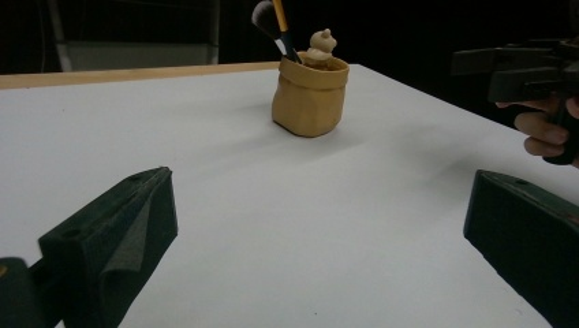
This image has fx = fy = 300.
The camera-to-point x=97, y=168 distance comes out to 231 millimetres.
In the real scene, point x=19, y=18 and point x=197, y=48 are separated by 767 millimetres, point to point.
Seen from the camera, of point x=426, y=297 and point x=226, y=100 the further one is point x=226, y=100.
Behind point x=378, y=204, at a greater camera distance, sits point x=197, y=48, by 1459 millimetres.
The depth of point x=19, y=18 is 1205 millimetres.
